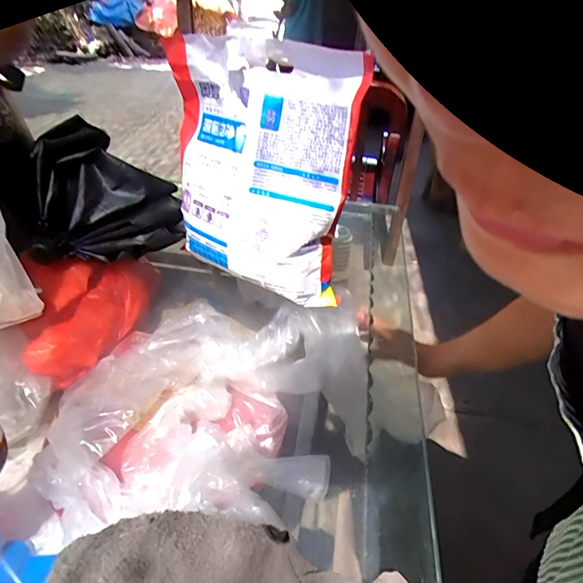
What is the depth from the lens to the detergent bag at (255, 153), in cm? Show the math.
Edge pixels: (290, 40), (290, 301)
Physical size across the view ≈ 34.0 cm
Size in pixels = 301 - 40 = 261 px
Focal length ≈ 420 px
Depth = focal length · physical size / size in pixels = 420 · 34.0 / 261 = 54.7 cm
